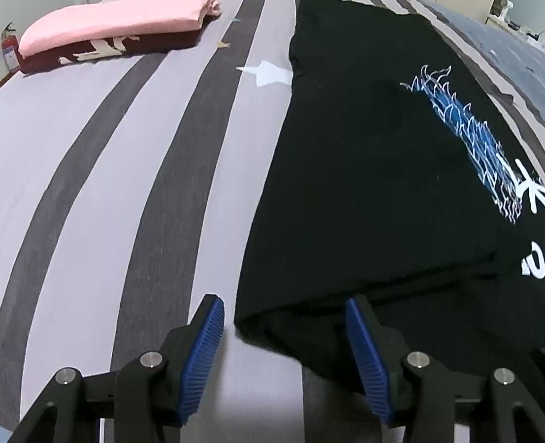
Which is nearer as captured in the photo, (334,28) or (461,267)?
(461,267)

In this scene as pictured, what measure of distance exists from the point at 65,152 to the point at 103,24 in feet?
0.712

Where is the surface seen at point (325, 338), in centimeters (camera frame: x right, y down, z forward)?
(2.4, 5.4, 12.9)

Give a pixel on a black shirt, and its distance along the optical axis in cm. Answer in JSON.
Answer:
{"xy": [392, 174], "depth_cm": 18.8}

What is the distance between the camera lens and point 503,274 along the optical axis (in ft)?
0.511

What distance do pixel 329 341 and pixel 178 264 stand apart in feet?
0.296

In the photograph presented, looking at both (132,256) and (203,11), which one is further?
(203,11)

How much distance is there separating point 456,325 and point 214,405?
131 mm

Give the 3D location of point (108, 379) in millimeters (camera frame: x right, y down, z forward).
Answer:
(-49, 47, 72)

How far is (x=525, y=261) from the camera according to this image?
16.5cm

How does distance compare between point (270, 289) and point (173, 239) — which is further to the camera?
point (173, 239)

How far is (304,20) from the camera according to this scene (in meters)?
0.392

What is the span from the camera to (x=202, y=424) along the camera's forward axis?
115mm

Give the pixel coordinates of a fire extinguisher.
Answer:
(11, 46)

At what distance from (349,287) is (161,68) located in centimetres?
29.8

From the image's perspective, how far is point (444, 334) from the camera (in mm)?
133

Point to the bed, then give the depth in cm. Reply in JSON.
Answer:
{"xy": [72, 194], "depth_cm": 18.5}

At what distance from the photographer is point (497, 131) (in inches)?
10.42

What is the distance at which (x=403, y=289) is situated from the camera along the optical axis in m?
0.140

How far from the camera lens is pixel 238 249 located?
0.169 meters
